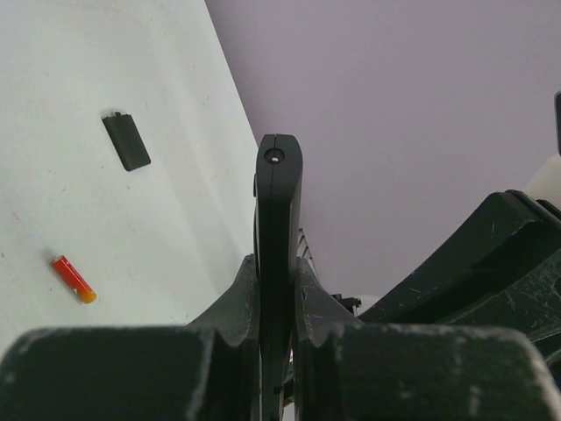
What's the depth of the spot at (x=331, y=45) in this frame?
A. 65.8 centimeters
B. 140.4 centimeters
A
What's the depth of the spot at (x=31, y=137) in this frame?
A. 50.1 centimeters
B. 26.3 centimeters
B
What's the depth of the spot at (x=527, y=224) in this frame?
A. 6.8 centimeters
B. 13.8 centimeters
B
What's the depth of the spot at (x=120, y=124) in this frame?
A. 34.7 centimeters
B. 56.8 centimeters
A
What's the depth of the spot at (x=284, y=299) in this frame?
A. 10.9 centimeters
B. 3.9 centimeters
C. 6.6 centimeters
A
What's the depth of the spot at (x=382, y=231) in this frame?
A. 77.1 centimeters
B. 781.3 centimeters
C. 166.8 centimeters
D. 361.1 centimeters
A
